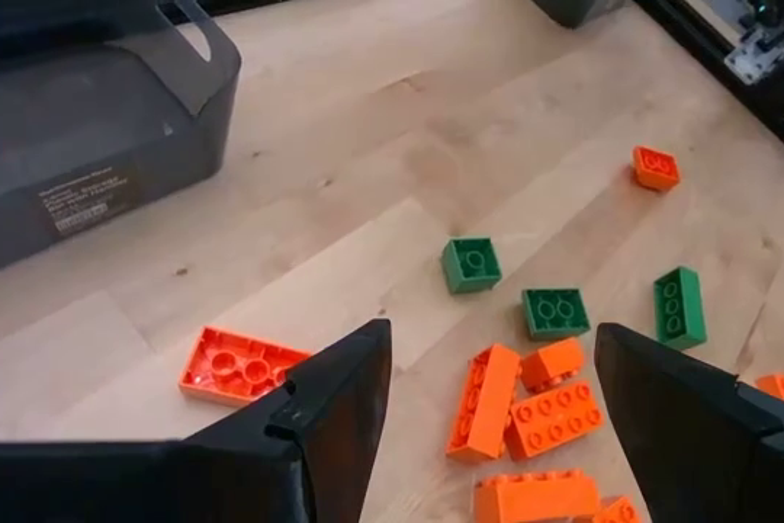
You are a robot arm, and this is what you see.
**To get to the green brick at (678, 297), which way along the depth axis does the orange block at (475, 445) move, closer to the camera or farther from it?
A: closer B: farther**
B

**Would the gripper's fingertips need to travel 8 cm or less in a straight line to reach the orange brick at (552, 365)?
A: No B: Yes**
A

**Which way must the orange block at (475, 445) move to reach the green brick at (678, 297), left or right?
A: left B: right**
B

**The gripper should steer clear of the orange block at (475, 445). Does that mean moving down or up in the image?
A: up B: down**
A

